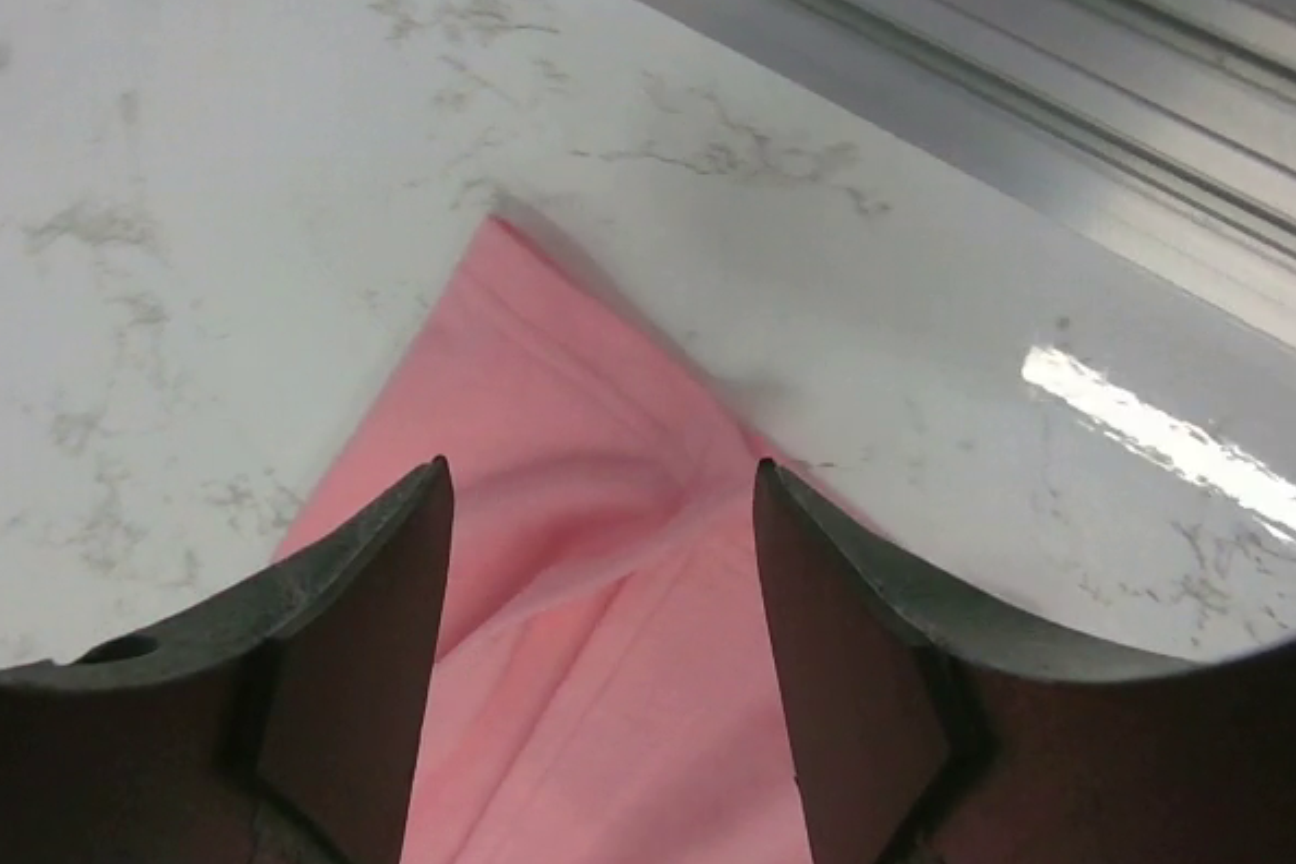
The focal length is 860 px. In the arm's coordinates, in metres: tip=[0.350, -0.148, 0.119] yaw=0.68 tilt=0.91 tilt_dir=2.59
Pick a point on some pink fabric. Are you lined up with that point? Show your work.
Pink fabric: at (607, 749)
Spot straight below the gripper: (738, 435)
Offset right in the picture ≈ -0.042 m
Offset up in the picture ≈ -0.098 m
Picture right, in the arm's axes = (cos(yaw), sin(yaw)) = (cos(0.68), sin(0.68)) = (0.778, 0.629)
Picture up, in the arm's axes = (-sin(yaw), cos(yaw)) = (-0.629, 0.778)
Move = offset right * picture right + offset up * picture up = -0.042 * (0.778, 0.629) + (-0.098) * (-0.629, 0.778) = (0.029, -0.103) m
Target = tip + move = (0.350, -0.148) + (0.029, -0.103) = (0.379, -0.251) m
Distance to move = sqrt(0.029^2 + (-0.103)^2) = 0.107 m
Lined up (within 0.02 m)? 0.107 >= 0.02, so no
